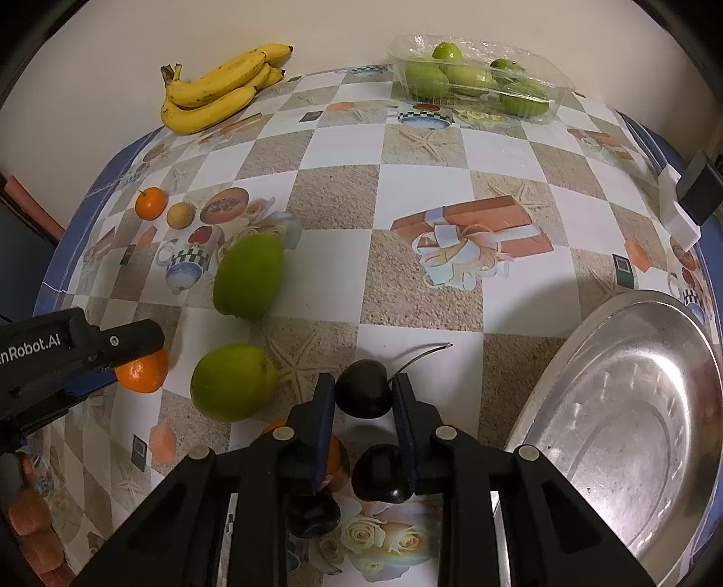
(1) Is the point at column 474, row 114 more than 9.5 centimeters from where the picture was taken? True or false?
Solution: true
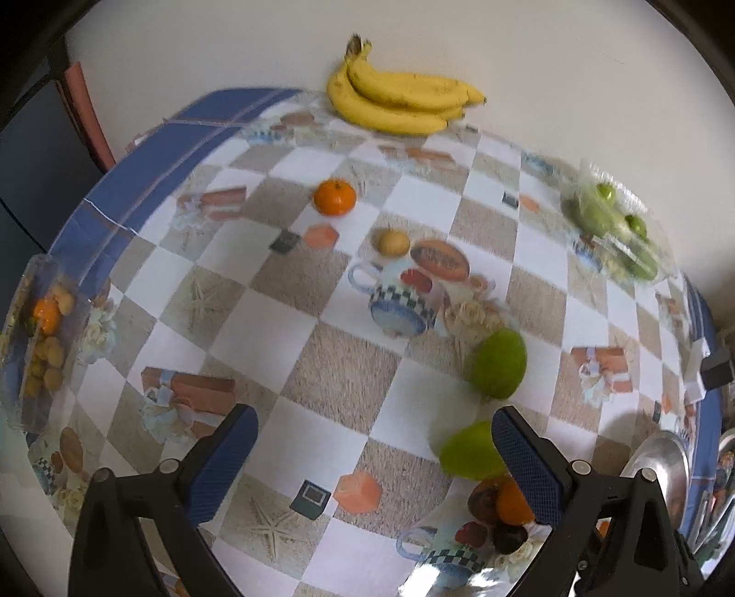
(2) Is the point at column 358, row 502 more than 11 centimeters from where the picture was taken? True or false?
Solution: true
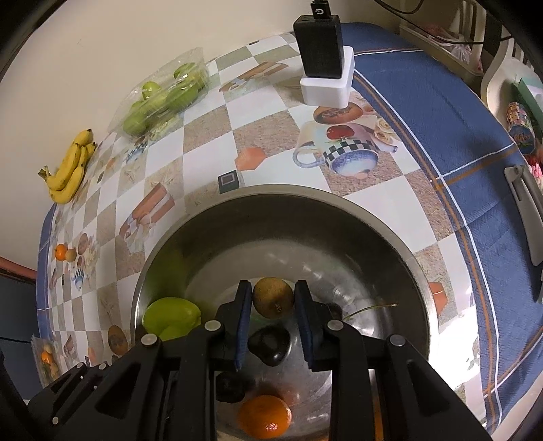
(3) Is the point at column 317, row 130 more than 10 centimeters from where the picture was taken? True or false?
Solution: true
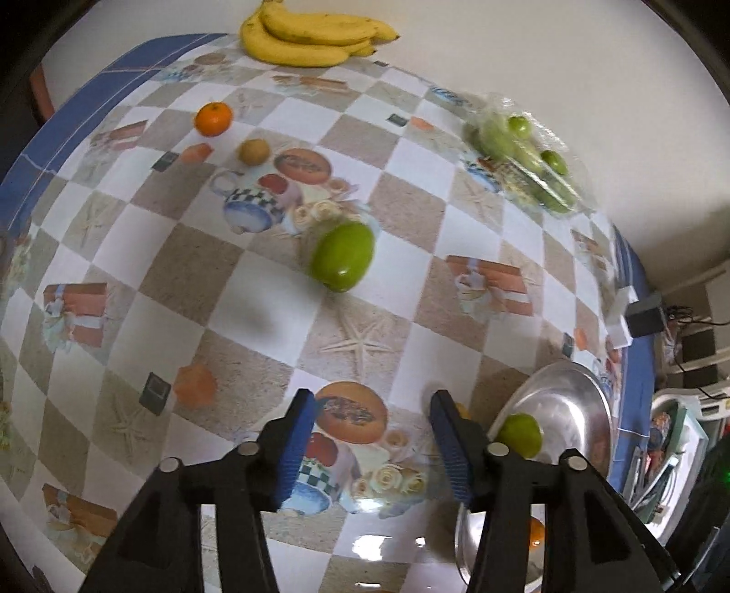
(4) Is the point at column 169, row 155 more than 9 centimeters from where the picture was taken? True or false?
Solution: true
